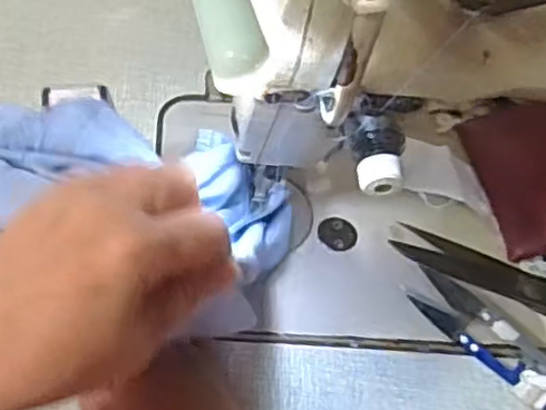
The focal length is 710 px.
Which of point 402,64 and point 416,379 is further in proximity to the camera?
point 416,379

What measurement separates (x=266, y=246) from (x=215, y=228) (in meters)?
0.144

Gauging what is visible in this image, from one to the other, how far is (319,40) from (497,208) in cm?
23.6

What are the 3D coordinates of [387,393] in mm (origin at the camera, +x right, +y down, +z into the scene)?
(62, 106, 410)

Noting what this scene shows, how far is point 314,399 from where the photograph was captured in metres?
0.400

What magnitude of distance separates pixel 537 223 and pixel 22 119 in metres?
0.312

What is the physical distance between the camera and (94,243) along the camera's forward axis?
238 millimetres

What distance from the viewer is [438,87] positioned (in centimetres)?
31.6

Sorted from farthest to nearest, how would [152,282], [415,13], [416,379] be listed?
1. [416,379]
2. [415,13]
3. [152,282]

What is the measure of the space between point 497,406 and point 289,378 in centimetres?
11.5

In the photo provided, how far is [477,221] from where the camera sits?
0.480 metres

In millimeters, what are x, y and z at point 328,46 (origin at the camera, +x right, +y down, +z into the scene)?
(20, -62, 297)

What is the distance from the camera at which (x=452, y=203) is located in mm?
485

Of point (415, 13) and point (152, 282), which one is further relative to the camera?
point (415, 13)

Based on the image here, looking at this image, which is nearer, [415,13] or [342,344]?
[415,13]

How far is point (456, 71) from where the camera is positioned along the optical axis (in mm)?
311

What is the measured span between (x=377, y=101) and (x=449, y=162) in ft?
0.619

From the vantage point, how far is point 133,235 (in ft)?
0.796

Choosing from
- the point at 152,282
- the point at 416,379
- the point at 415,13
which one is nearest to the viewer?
the point at 152,282

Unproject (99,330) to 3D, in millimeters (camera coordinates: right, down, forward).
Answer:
(-58, 42, 231)

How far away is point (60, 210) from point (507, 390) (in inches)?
11.27

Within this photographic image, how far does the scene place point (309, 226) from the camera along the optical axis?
46.2 cm

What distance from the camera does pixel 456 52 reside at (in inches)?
11.95
